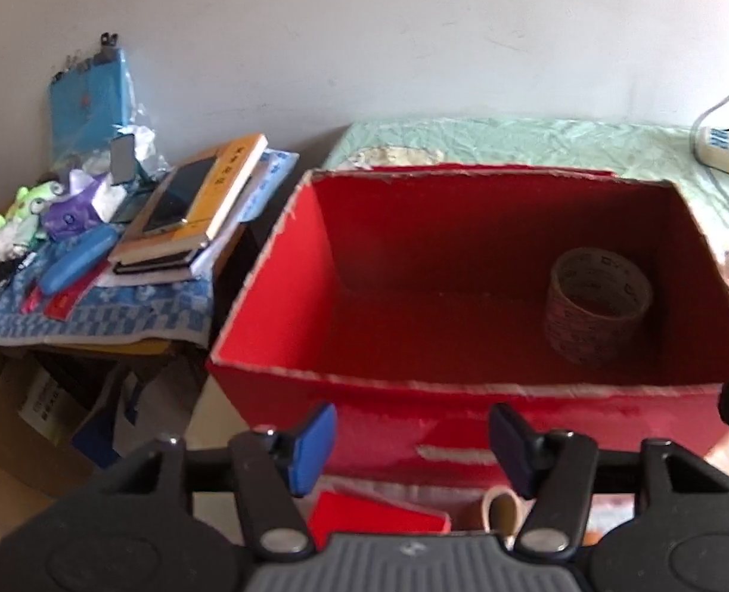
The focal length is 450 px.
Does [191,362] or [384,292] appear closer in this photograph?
[384,292]

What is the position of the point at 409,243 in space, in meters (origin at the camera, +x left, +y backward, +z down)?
(-0.038, -0.369, -0.044)

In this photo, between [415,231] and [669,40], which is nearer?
[415,231]

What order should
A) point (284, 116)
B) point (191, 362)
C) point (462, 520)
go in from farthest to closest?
point (284, 116)
point (191, 362)
point (462, 520)

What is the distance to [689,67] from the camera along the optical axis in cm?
49.7

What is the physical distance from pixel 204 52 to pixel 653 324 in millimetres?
777

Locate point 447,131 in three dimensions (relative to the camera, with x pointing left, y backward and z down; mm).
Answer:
(-122, -639, -252)

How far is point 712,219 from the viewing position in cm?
41.3

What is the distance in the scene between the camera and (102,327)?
1.581ft

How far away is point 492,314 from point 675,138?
1.650 feet

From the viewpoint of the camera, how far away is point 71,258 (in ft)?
1.851

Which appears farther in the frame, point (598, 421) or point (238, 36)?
point (238, 36)

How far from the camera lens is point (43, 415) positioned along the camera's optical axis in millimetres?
988

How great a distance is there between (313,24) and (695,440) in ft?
2.345

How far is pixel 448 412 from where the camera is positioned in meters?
0.195

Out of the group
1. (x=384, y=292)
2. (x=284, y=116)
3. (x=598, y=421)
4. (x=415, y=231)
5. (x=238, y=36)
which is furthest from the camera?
(x=284, y=116)

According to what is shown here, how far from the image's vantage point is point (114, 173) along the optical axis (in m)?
0.666

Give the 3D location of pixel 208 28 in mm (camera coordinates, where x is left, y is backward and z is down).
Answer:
(280, -628, -454)

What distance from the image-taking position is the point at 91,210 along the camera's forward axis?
0.658 metres

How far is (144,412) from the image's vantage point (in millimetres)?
863

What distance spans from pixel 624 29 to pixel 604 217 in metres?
0.443

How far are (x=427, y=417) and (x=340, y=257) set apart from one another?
8.73 inches

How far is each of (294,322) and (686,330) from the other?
0.282 metres
